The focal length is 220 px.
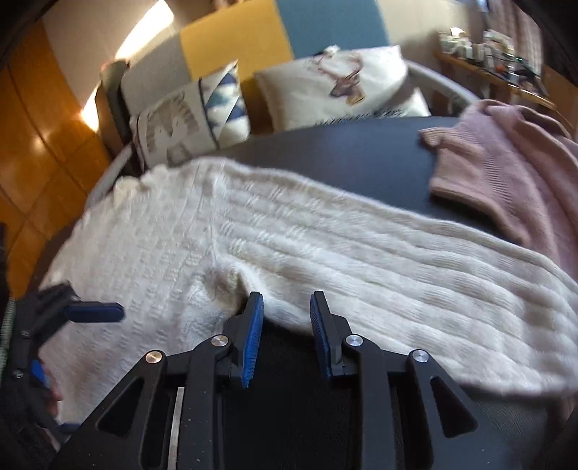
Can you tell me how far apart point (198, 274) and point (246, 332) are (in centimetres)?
10.5

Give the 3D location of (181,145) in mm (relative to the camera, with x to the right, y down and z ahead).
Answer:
(-367, -338, 677)

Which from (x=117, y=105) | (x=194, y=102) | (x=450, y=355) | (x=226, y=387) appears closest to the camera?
(x=226, y=387)

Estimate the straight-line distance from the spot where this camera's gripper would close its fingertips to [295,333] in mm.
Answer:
24

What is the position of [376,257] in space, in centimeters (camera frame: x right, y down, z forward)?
(6.5, 1.2, 14.7)

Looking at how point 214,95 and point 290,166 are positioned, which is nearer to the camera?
point 290,166

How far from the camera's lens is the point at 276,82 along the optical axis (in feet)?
1.793

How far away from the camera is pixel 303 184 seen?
20.1 cm

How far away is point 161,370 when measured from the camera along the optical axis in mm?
58

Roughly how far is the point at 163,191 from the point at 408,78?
2.440 feet

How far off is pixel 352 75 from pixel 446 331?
0.673m

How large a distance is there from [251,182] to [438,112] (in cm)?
121.2

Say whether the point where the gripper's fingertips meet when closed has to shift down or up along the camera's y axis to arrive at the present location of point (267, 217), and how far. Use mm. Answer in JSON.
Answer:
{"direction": "up", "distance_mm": 57}

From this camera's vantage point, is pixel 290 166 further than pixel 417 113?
No

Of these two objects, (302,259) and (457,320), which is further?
(302,259)

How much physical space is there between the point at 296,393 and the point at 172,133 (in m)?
0.831

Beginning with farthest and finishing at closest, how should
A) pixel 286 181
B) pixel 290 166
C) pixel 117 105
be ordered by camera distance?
pixel 117 105 → pixel 290 166 → pixel 286 181

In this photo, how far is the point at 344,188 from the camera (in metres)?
0.203

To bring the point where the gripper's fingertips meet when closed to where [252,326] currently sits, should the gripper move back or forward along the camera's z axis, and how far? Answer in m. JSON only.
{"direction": "back", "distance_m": 0.038}

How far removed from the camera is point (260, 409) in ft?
0.351

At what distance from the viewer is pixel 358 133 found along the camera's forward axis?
26.1 centimetres

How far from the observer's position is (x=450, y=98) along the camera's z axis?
0.357 m

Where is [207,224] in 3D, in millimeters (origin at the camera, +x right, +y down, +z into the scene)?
(-77, -16, 211)

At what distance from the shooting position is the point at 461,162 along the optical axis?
0.548ft

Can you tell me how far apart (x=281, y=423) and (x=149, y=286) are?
0.544 ft

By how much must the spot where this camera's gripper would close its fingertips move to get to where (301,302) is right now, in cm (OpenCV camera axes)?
(1.0, 0.4, 1.3)

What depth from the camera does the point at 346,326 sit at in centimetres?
9.3
